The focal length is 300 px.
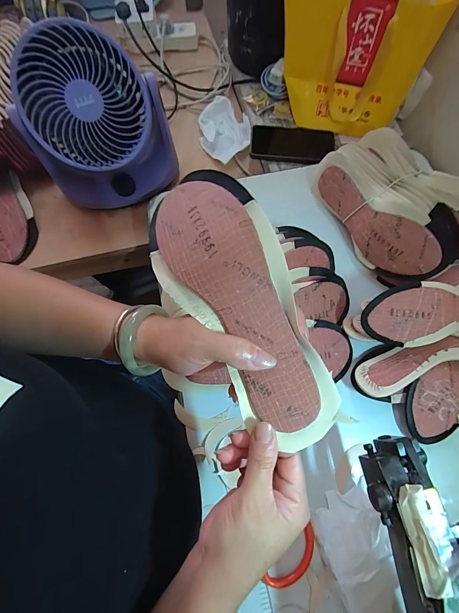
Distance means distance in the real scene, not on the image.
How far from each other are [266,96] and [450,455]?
710 millimetres

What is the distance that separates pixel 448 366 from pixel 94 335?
0.43 m

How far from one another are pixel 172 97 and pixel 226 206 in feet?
2.02

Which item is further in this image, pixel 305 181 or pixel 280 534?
pixel 305 181

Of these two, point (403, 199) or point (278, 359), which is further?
point (403, 199)

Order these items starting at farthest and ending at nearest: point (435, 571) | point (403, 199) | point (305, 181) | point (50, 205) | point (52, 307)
point (50, 205) > point (305, 181) > point (403, 199) > point (52, 307) > point (435, 571)

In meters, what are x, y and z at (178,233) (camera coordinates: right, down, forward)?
(-0.041, -0.058, 0.262)

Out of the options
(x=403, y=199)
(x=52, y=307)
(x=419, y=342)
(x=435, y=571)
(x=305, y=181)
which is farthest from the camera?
(x=305, y=181)

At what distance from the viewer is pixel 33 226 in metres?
0.58

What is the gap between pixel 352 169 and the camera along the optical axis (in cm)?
47.0

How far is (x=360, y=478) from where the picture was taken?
36.1 cm

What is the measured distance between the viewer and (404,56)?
1.659ft

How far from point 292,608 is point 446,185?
1.968ft

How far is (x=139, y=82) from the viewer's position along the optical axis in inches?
18.80

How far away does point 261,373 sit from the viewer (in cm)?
23.6

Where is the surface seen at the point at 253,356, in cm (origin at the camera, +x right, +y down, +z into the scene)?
(2.0, 4.0, 22.9)

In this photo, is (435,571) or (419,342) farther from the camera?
(419,342)

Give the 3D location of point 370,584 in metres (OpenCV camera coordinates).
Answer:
(0.151, 0.295, 0.286)

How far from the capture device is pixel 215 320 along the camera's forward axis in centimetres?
24.8

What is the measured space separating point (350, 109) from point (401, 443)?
0.60 m

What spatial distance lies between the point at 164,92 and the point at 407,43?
19.32 inches

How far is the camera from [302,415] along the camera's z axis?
22.4cm

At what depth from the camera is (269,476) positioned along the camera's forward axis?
0.705ft
